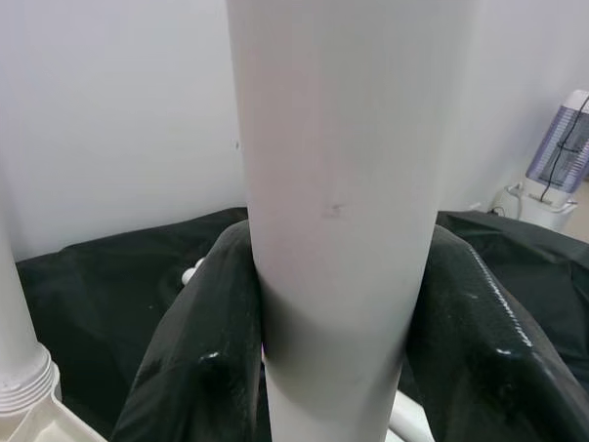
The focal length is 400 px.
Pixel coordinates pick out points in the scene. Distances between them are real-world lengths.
### how far is it pixel 158,60 to pixel 105,155
I get 5.5 inches.

### Depth estimate for pixel 279,384, please.
Looks like 3.3 inches.

### How far apart, point to point, are pixel 286,301 and pixel 262,269?
Roughly 0.3 inches.

### In terms of depth, which comes first from the camera: pixel 306,269 or pixel 105,155?
Pixel 306,269 sits closer.

### Compute the depth difference, pixel 158,60 minus pixel 286,301.
16.8 inches, approximately.

